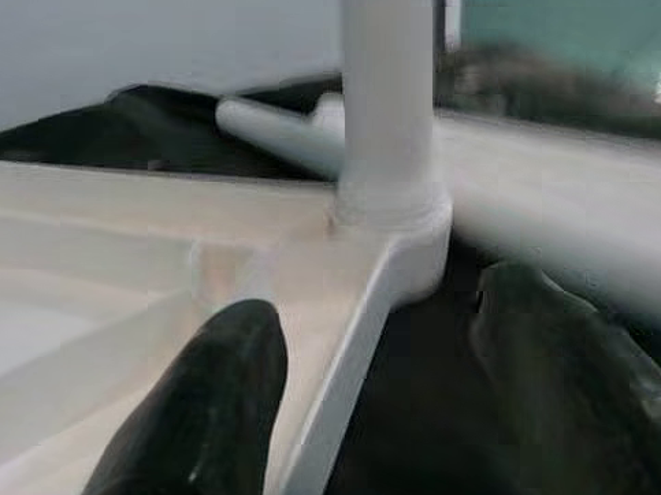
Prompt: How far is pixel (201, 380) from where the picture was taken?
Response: approximately 6.9 cm

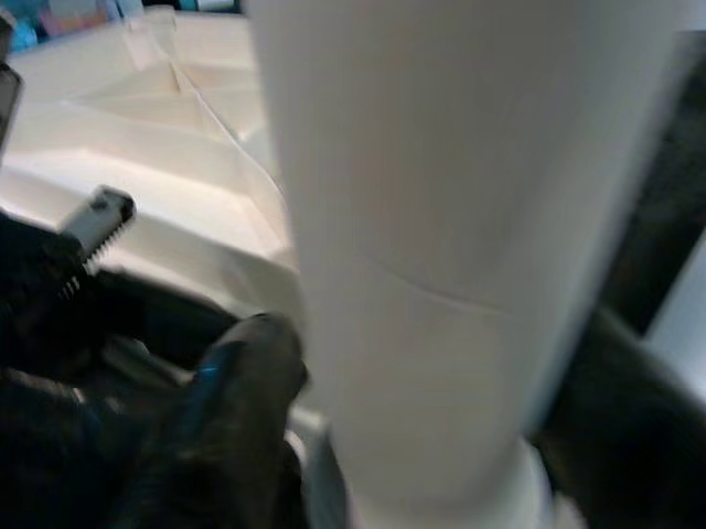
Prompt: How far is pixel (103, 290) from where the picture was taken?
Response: approximately 12.8 cm

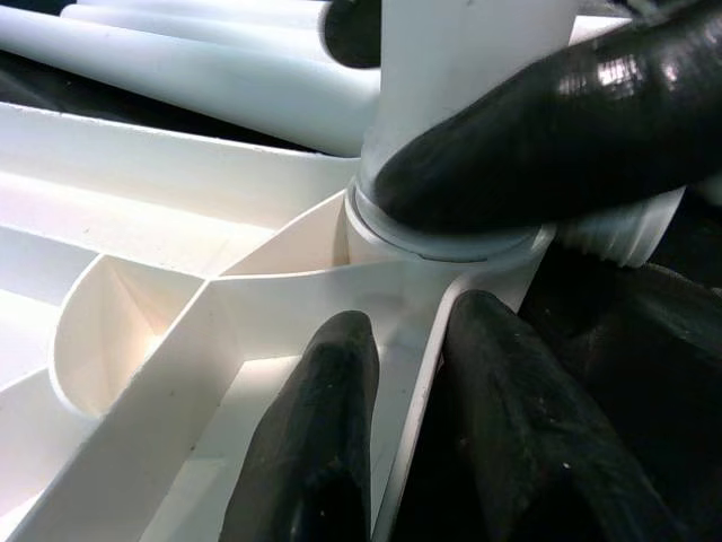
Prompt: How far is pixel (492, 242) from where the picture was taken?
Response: approximately 10.6 cm

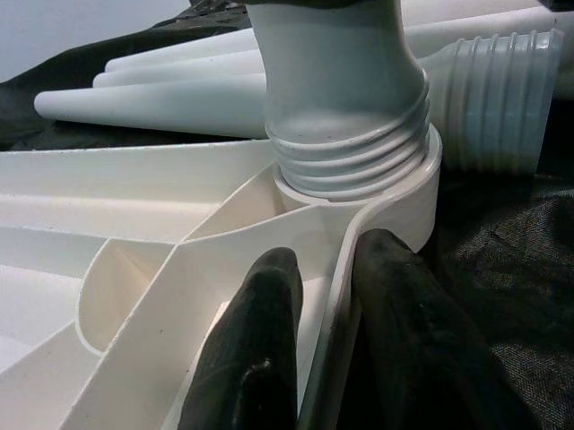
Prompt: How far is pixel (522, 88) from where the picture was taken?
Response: approximately 10.6 cm

